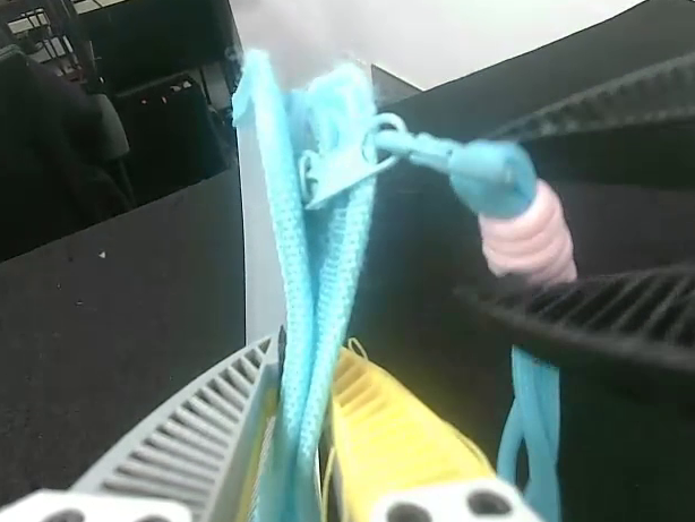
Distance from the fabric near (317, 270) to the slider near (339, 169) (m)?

0.022 meters.

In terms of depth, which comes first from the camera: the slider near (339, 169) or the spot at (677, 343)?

The spot at (677, 343).

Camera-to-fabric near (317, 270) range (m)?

0.108 meters.

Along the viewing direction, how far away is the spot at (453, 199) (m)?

0.370 meters.

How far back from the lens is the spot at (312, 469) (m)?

0.106 meters.

